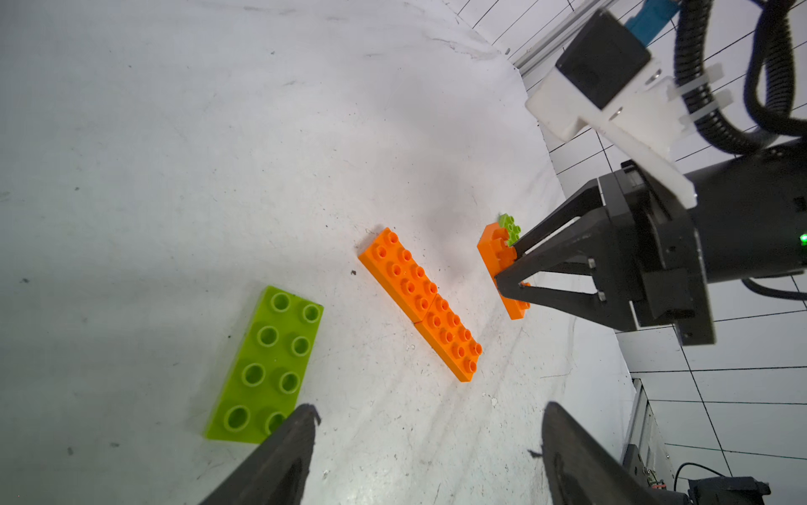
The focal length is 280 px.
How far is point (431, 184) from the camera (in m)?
0.28
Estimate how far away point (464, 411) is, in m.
0.22
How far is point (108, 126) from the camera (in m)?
0.12
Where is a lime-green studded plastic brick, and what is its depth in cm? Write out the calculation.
Pixel: (262, 390)
Edges: (236, 360), (299, 385)
Size in pixels = sqrt((299 - 236)^2 + (385 - 360)^2) = 68 px
Real size: about 3.0 cm
Distance from the camera = focal length * real size / size in pixels = 280 * 3.0 / 68 = 12.4 cm
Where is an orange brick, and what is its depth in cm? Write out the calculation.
Pixel: (399, 274)
Edges: (373, 242), (428, 307)
Size in pixels = sqrt((428 - 373)^2 + (307 - 242)^2) = 85 px
Real size: about 6.1 cm
Distance from the camera = focal length * real size / size in pixels = 280 * 6.1 / 85 = 20.1 cm
